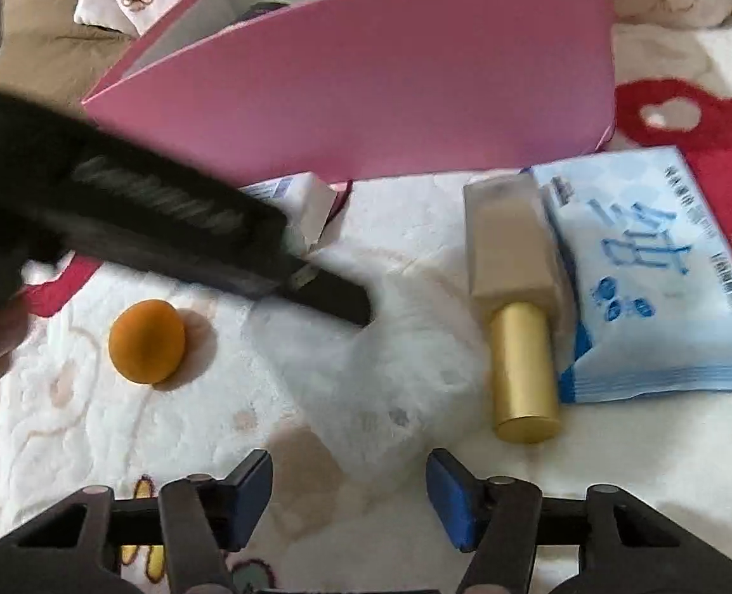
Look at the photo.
(1) Which is closer: the orange sponge located at column 148, row 351, the gold cap located at column 516, row 308?
Solution: the gold cap
(2) Is the gap between the camera and the surface at column 704, row 472 smaller than 20 cm? Return a boolean.
Solution: true
(3) For this image, determine the depth of the blue tissue pack located at column 655, row 276. Answer in cm.
Solution: 14.8 cm
(4) Of the two, the surface at column 525, row 73 and the surface at column 34, row 16, which is closest to the camera?
Solution: the surface at column 525, row 73
(5) Please give distance of the pink box located at column 370, row 85 from the orange sponge located at column 148, row 351. Answer in cm.
Solution: 16.4 cm
